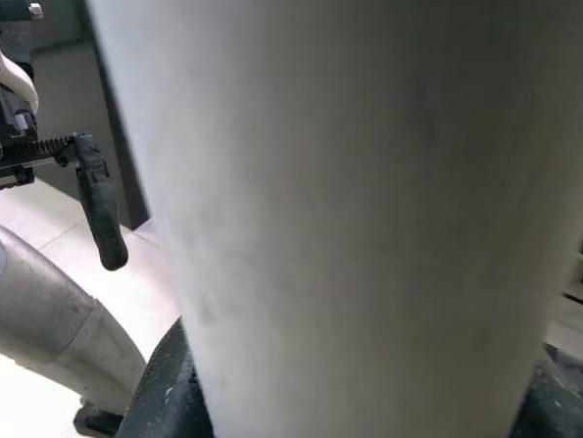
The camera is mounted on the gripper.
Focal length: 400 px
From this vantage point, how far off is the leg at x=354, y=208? Roughly 0.049 m from the viewpoint.
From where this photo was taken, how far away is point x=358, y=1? 0.041 m.
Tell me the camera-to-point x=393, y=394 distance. It's about 0.058 m away.
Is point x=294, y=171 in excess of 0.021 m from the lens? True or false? true
